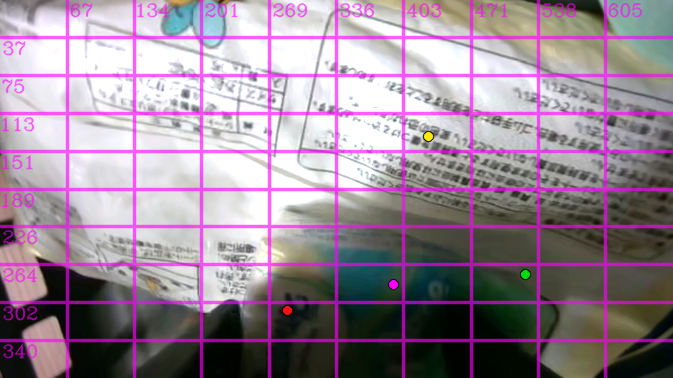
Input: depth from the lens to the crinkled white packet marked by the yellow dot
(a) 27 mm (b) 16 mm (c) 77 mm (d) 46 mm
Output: (c) 77 mm
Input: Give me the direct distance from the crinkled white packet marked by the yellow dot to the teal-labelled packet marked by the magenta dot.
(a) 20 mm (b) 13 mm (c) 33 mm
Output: (c) 33 mm
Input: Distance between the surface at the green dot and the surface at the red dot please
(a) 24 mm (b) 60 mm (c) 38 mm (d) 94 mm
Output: (b) 60 mm
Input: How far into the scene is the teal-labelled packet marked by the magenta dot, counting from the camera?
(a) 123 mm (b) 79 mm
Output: (b) 79 mm
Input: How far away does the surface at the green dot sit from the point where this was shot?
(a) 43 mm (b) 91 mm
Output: (b) 91 mm
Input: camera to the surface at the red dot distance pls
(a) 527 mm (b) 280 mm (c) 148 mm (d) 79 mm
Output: (d) 79 mm
